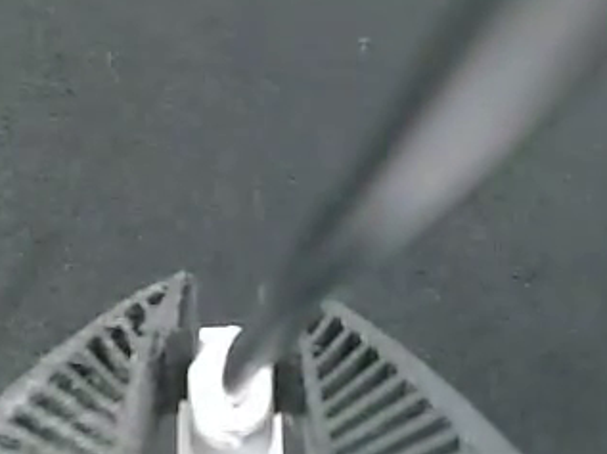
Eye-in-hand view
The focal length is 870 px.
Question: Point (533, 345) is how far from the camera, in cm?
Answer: The camera is 26.5 centimetres from point (533, 345).

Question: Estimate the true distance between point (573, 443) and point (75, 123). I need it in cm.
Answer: Around 18.3 centimetres, point to point.

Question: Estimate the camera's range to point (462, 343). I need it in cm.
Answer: The camera is 26.3 centimetres from point (462, 343).

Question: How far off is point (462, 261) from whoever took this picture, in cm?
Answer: Roughly 27.8 centimetres.

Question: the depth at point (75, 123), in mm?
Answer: Somewhere near 289 millimetres.

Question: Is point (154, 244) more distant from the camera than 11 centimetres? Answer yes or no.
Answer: yes

